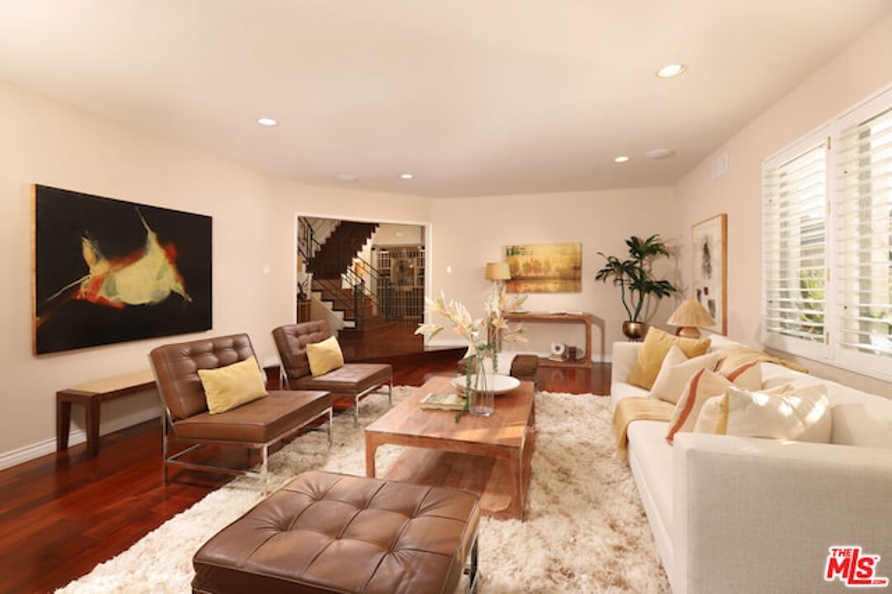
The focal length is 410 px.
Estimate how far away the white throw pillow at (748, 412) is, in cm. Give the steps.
Endpoints: (698, 415), (799, 419)
Actual span ≈ 39.2 cm
Span in the image = √((799 − 698)² + (419 − 415)²) = 101 px
Depth = focal length × actual span ÷ span in the image = 410 × 39.2 ÷ 101 = 159.1 cm
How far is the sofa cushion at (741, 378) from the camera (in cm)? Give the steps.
Endpoints: (724, 376), (762, 376)
Actual span ≈ 19.4 cm
Span in the image = 762 − 724 = 38 px
Depth = focal length × actual span ÷ span in the image = 410 × 19.4 ÷ 38 = 209.3 cm
